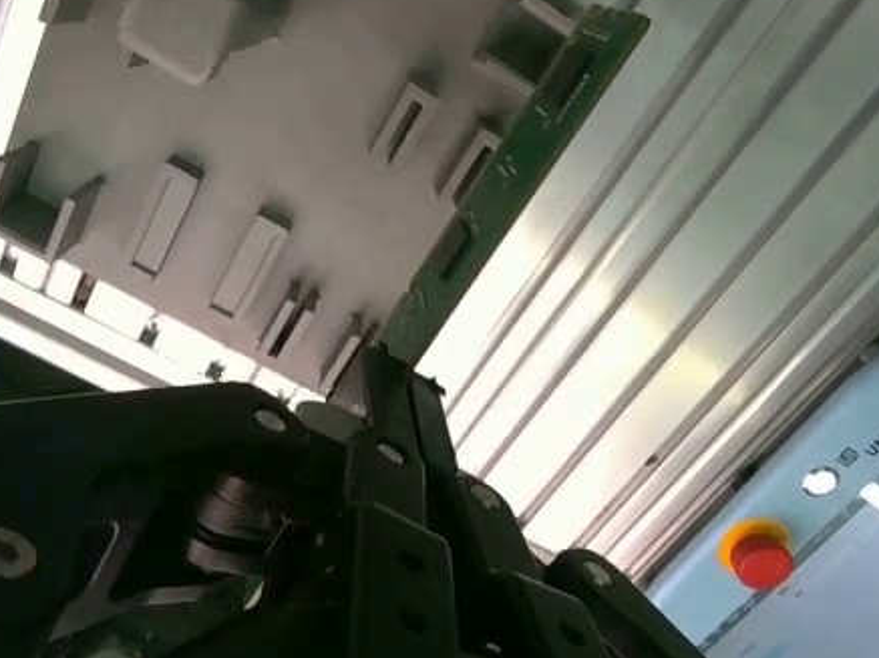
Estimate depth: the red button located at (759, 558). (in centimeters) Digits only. 41.4
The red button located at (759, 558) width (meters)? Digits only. 0.029
